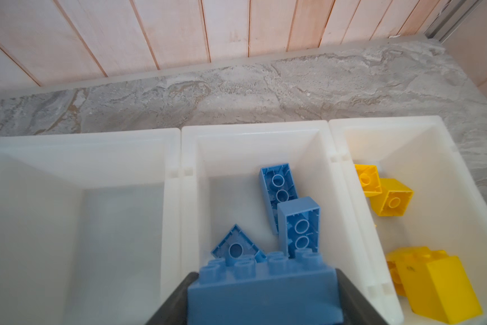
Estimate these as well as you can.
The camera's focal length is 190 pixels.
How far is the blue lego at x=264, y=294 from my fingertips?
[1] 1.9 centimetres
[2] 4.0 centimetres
[1]
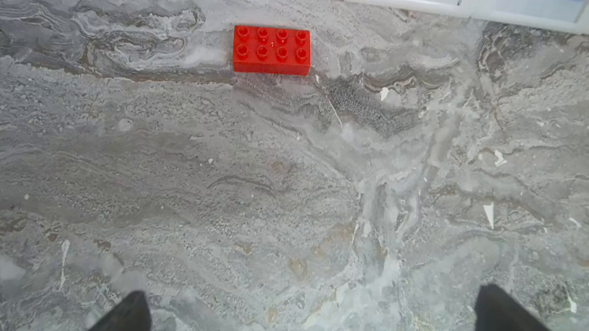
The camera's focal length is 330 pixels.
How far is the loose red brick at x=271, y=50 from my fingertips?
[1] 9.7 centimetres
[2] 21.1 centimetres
[2]
